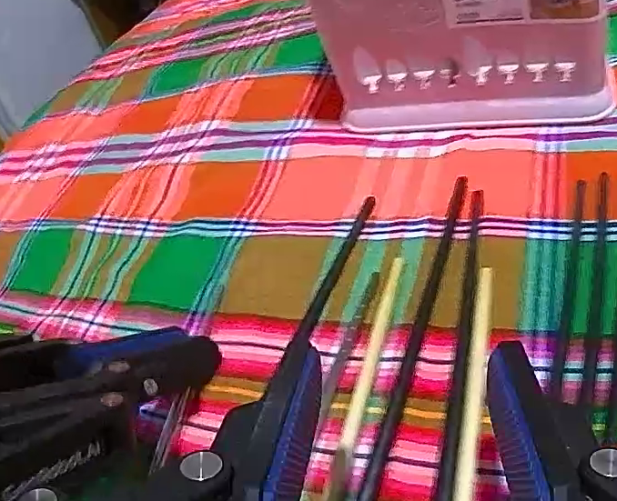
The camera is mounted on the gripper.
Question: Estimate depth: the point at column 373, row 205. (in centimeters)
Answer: 24.8 centimeters

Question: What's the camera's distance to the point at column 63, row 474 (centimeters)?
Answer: 12.1 centimeters

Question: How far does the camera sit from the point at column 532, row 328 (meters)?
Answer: 0.178 meters

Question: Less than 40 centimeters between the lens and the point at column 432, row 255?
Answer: yes

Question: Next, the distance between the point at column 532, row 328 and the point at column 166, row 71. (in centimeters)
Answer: 37.0 centimeters

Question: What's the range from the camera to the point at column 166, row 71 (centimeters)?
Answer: 43.9 centimeters

